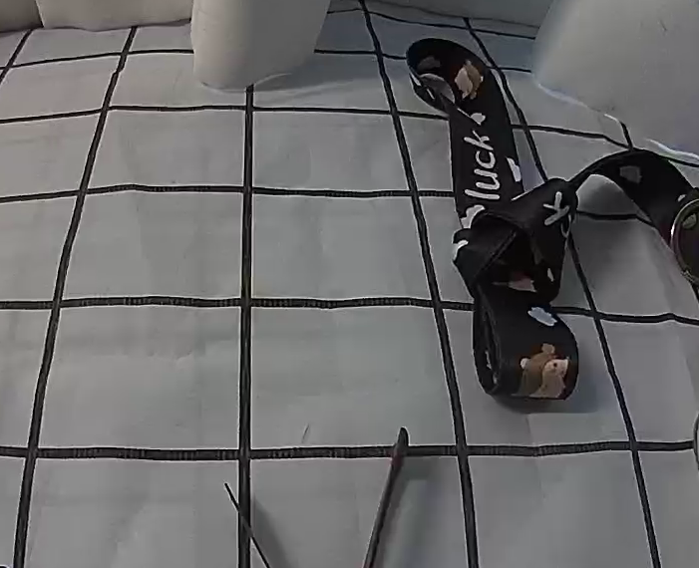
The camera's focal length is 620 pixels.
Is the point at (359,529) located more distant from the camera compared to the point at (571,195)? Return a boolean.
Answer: False
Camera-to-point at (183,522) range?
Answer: 0.110 metres
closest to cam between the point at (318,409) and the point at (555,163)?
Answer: The point at (318,409)
